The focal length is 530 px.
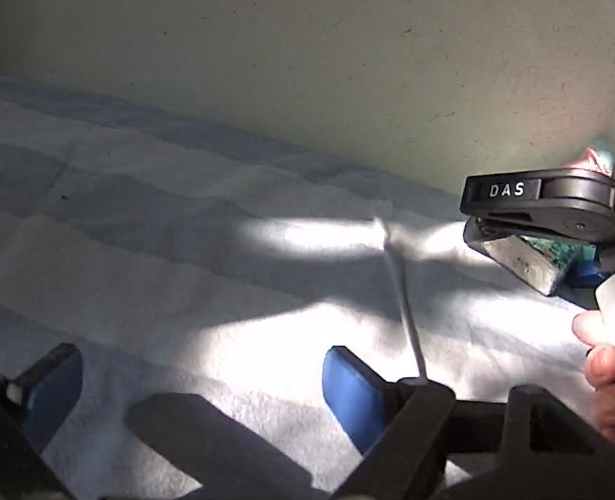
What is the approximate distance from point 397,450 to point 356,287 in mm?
175

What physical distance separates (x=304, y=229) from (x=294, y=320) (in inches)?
2.91

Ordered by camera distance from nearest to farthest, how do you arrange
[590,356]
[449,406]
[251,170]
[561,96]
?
[449,406] < [590,356] < [251,170] < [561,96]

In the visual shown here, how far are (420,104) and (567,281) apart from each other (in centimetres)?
16.0

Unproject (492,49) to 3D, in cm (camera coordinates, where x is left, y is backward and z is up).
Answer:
(-13.5, -33.6, 13.6)

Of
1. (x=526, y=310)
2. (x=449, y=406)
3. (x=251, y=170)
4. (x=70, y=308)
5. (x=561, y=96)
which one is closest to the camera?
(x=449, y=406)

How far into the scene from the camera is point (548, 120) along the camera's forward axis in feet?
1.186

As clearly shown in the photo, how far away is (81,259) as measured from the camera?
21.3cm

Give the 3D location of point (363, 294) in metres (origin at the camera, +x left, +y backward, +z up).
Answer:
(-0.027, -0.252, -0.021)

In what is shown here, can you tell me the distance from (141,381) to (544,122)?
13.18 inches

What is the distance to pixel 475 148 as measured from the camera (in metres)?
0.379

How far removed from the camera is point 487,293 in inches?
11.20

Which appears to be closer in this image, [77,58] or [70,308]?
[70,308]

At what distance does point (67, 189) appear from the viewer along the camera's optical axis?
0.826 ft

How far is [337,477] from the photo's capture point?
0.167 metres

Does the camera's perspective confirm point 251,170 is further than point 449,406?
Yes

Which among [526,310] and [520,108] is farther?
[520,108]

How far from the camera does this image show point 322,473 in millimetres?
166

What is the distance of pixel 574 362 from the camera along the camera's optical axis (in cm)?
25.5

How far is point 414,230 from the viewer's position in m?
0.317

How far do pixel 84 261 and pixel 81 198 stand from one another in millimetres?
51

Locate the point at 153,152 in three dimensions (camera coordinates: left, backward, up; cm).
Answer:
(9.3, -30.7, 6.0)

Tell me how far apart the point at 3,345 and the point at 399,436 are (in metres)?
0.148
